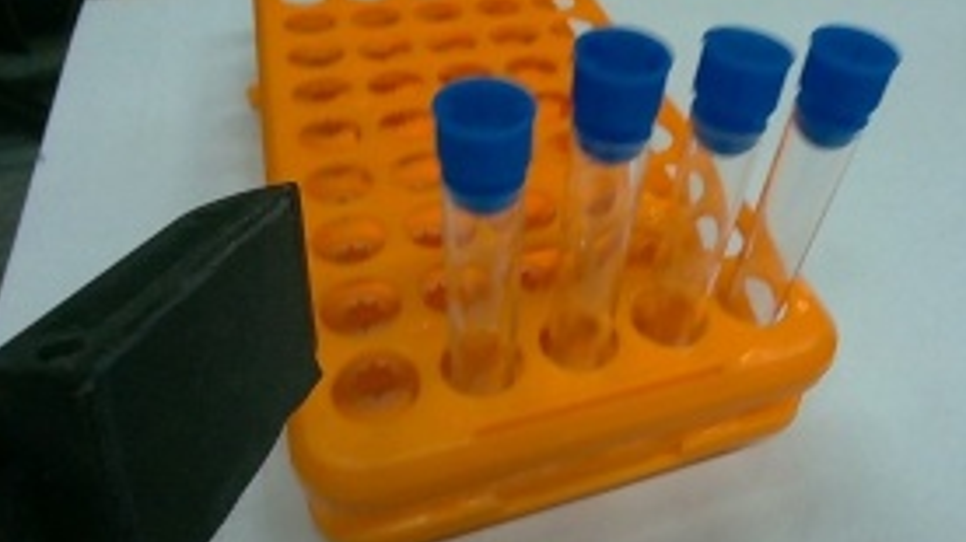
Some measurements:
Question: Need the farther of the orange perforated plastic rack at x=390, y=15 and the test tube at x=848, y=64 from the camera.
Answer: the orange perforated plastic rack

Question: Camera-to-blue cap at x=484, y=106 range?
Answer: approx. 12.1 centimetres

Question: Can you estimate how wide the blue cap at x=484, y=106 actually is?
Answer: approx. 1.4 centimetres

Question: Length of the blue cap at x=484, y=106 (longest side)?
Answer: approx. 2.2 centimetres

